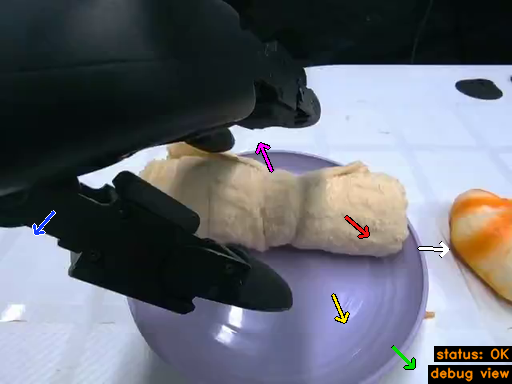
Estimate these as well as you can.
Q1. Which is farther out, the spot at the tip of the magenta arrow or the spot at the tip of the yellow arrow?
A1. The spot at the tip of the magenta arrow.

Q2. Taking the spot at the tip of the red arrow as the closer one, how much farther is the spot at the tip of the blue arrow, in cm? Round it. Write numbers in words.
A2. Six centimetres.

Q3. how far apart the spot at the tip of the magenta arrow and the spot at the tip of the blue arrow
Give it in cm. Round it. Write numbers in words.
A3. Twenty-two centimetres.

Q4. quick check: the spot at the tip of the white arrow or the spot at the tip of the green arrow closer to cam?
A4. The spot at the tip of the green arrow.

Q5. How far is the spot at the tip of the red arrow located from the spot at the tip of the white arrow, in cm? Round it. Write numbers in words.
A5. Nine centimetres.

